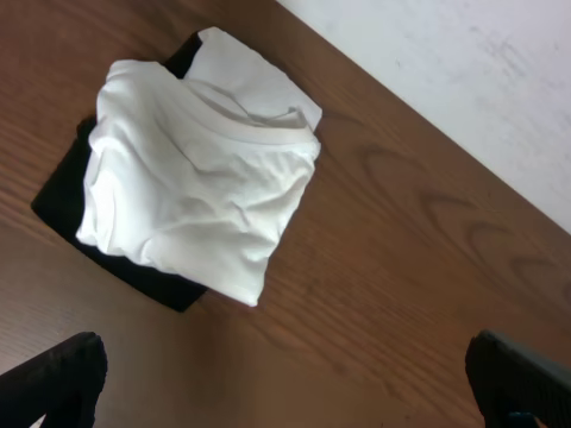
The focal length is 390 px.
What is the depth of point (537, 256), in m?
0.610
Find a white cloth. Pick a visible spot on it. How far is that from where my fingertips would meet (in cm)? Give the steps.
Where the fingertips would meet: at (284, 351), depth ≈ 9.5 cm
White cloth: at (205, 144), depth ≈ 32.7 cm
Forward = object depth − fingertip depth = 32.7 − 9.5 = 23.2 cm
Right of the fingertips ≈ -6.9 cm
Down from the fingertips ≈ -9.3 cm
Distance = √(forward² + right² + down²) = √(23.2² + (-6.9)² + (-9.3)²) = 25.9 cm
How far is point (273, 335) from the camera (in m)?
0.416
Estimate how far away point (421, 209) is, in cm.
51.9
